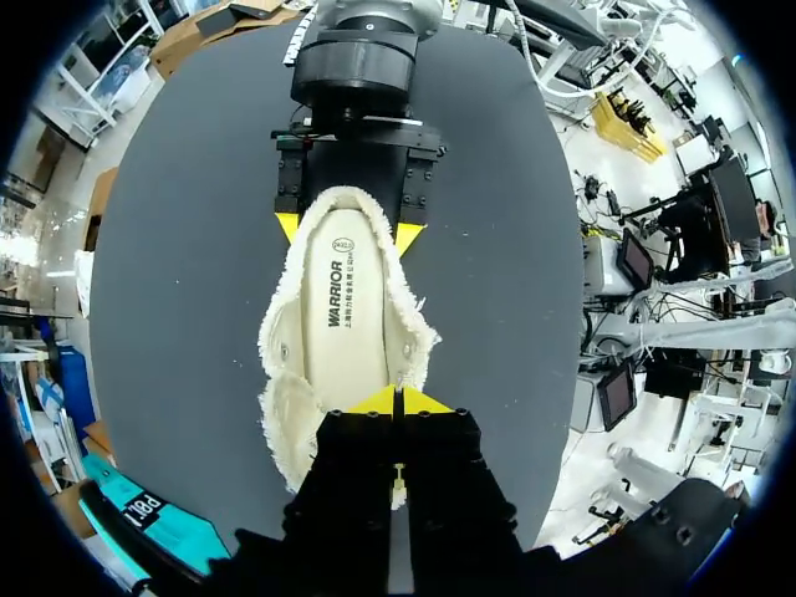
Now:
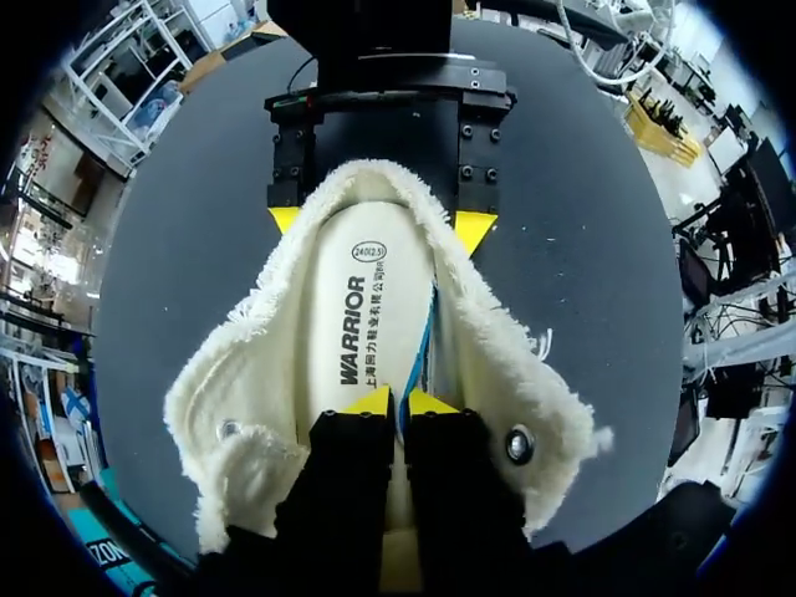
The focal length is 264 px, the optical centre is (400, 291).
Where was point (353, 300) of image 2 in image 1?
[335, 276]
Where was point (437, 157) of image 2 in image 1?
[390, 176]
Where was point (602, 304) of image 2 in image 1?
[501, 285]
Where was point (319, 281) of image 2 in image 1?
[313, 267]
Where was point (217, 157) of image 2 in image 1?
[213, 155]
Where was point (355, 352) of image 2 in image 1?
[338, 307]
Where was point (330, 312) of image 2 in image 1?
[320, 283]
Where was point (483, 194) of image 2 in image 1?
[416, 214]
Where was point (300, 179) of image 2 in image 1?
[298, 195]
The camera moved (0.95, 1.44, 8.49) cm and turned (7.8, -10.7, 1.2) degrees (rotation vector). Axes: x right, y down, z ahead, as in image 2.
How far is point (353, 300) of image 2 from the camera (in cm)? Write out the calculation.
Match in image 1: (335, 276)
Lens distortion: small
Without the rotation = (335, 276) rotated by (-7.8, 10.7, -1.2) degrees = (386, 313)
Parallax in x = 386 - 353 = 33 px
Pixels from centre = 386 - 400 = -14 px
Depth = (focal length × move right - pixels from centre × move ahead) / parallax = (264 × 0.95 - (-14) × 8.49) / 33 = (250.8 - (-118.86)) / 33 = 369.66 / 33 = 11.2 cm
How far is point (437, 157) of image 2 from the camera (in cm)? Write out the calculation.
Match in image 1: (390, 176)
Lens distortion: too large to triangulate
Depth ≈ 16.6 cm
